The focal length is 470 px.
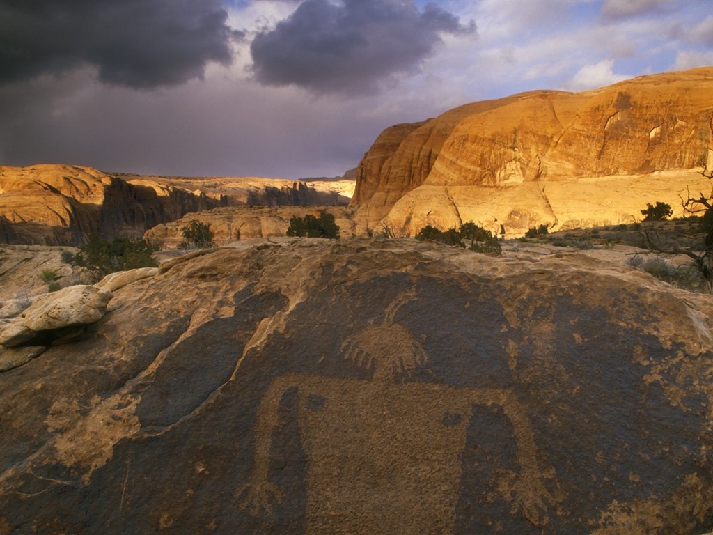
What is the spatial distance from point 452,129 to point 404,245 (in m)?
57.4

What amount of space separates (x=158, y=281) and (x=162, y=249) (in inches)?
1477

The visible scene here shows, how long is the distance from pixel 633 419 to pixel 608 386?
215 mm

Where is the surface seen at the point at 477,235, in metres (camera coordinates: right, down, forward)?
(5.50, -1.44, 21.08)

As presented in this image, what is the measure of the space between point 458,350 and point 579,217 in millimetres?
44167

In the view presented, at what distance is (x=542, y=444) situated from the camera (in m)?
2.61

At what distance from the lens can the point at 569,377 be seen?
112 inches

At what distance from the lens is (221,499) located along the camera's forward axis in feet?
8.40

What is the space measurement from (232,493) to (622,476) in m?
2.11

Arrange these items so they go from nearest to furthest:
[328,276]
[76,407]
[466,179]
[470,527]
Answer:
[470,527], [76,407], [328,276], [466,179]

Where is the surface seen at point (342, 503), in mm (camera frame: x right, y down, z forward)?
(-71, 1272, 2531)

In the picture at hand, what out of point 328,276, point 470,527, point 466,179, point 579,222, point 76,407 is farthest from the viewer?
point 466,179

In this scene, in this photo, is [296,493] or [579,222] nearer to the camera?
[296,493]

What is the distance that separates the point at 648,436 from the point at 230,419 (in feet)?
7.87

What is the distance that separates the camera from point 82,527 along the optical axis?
2.49 m

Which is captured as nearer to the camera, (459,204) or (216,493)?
(216,493)

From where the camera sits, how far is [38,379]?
121 inches

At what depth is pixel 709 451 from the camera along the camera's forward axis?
2.49 meters

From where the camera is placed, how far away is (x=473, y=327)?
313 centimetres

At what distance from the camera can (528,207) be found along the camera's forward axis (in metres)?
44.2

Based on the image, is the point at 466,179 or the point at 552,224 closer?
the point at 552,224

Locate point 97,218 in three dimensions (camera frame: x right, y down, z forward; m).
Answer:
(-36.63, -6.97, 67.78)

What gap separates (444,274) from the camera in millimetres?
3427
